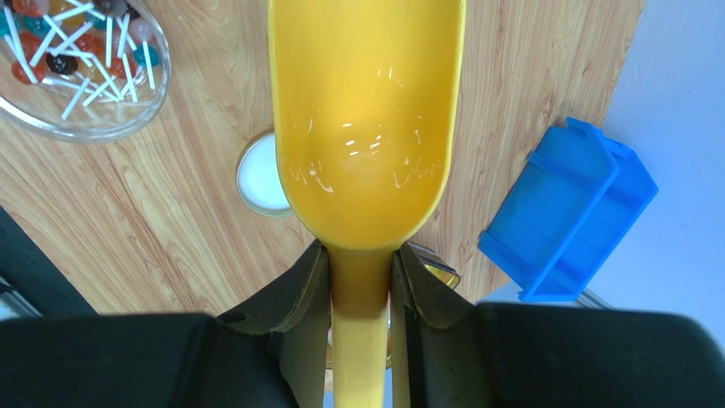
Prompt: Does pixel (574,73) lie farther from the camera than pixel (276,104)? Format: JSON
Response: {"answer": true}

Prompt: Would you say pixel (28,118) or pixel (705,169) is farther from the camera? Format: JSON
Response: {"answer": "pixel (705,169)"}

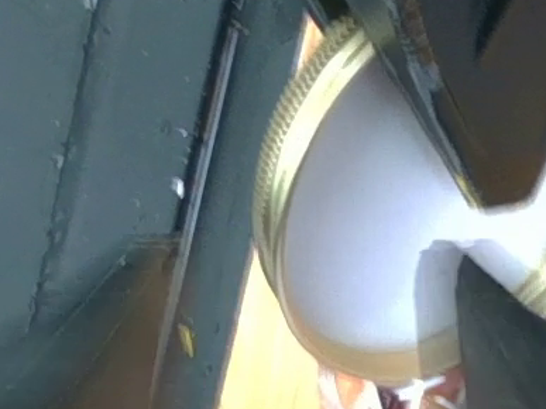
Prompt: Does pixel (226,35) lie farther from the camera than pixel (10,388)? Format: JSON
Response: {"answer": true}

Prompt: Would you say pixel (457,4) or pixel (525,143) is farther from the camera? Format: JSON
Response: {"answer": "pixel (525,143)"}

